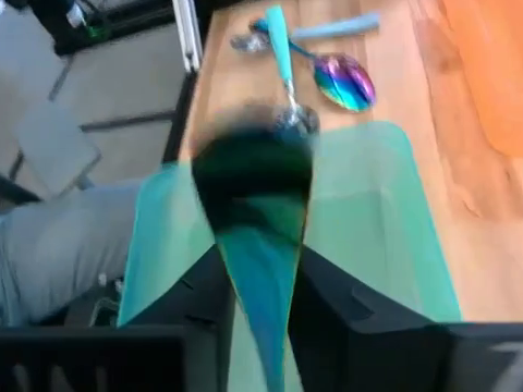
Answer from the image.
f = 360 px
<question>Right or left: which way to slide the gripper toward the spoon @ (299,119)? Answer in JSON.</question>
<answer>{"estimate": "right"}</answer>
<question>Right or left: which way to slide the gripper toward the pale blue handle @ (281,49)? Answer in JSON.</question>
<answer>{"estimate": "right"}</answer>
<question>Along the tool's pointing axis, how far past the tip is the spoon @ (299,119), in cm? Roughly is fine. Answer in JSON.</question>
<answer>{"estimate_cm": 24}</answer>
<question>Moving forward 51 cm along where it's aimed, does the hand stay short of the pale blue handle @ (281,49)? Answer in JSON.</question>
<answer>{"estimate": false}</answer>
